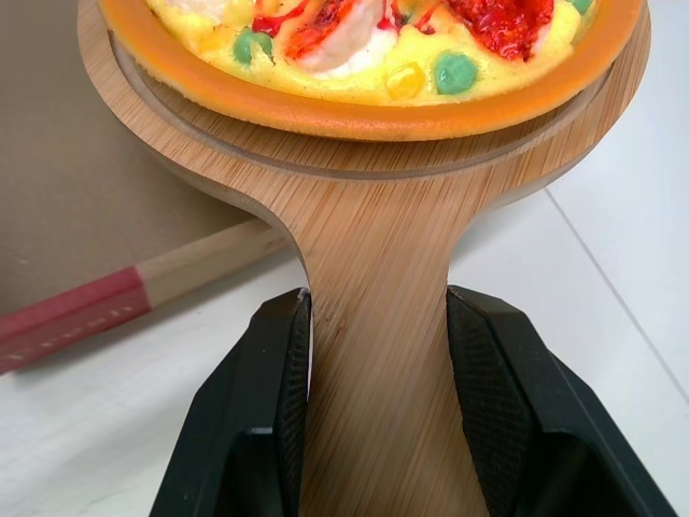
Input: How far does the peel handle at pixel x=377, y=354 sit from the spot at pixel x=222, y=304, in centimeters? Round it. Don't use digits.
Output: Ten centimetres
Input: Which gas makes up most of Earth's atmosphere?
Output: Nitrogen makes up most of Earth's atmosphere, at about 78 percent.
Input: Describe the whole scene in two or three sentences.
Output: A black two-fingered gripper is positioned around the handle of a round wooden board. On the board is what looks like a toy pizza with an orange rim, a yellow top, and red, green and white toppings. A brown, box-like object with a red patch on its edge lies to the left on a white surface.
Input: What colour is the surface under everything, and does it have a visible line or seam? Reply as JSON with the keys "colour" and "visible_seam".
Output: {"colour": "white", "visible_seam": true}
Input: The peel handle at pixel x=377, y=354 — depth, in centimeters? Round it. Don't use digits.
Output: Nine centimetres
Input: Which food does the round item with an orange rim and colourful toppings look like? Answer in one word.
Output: Pizza
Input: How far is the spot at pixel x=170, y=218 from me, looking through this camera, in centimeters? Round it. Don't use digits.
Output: Seventeen centimetres
